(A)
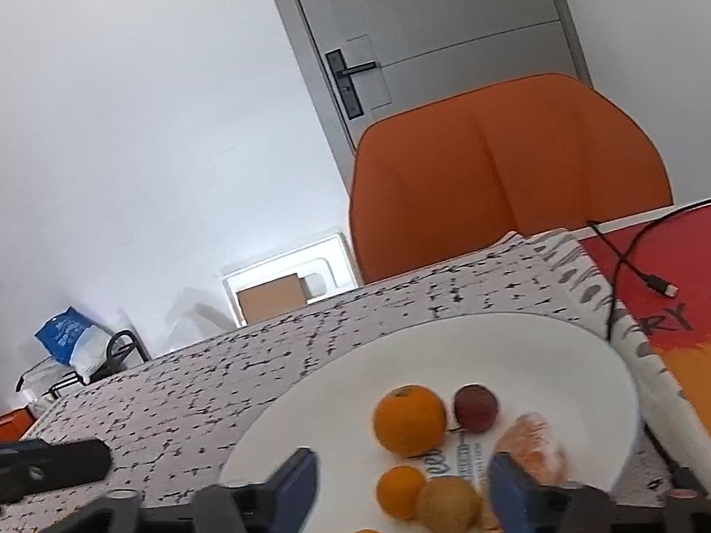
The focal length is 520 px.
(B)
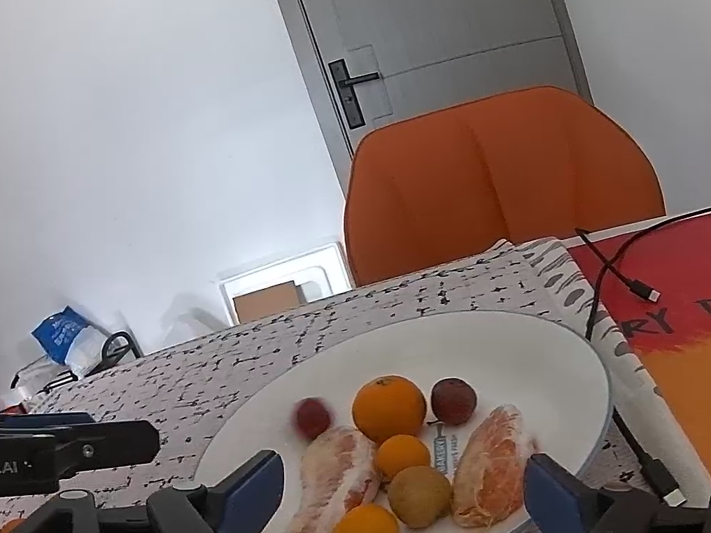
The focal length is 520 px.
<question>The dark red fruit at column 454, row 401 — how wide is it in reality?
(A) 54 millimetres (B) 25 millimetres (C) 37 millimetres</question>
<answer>B</answer>
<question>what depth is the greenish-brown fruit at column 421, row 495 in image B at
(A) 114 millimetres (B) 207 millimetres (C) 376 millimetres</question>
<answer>B</answer>
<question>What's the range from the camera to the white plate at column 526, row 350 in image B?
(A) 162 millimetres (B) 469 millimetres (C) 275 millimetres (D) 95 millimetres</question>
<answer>C</answer>
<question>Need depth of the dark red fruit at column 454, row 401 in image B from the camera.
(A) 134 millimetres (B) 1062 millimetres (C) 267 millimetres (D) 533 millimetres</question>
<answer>C</answer>
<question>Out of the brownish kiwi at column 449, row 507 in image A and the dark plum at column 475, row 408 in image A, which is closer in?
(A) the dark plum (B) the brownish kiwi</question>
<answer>B</answer>
